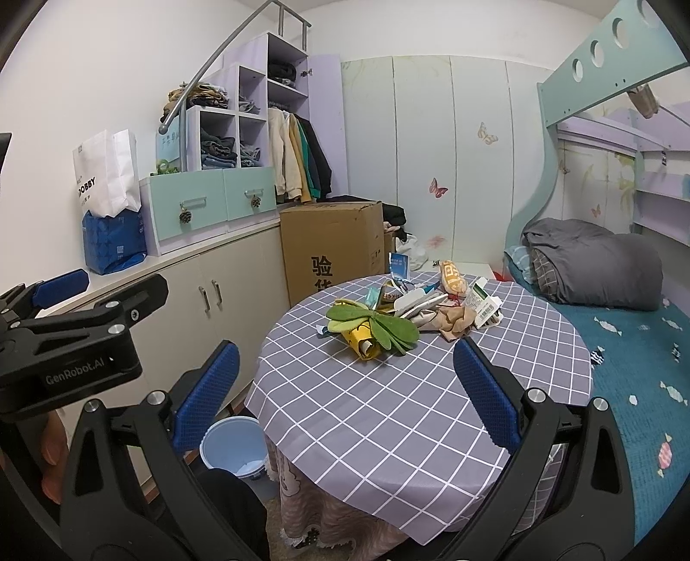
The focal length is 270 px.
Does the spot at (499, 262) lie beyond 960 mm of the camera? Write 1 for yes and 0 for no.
1
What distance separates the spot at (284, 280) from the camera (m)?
Approximately 1.388 m.
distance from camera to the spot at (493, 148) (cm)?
Maybe 140.4 cm.
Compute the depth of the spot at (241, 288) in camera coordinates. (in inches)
43.0 in.
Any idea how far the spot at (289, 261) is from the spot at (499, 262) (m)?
Somewhere around 1.368 m.
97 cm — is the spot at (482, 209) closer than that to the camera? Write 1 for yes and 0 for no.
0
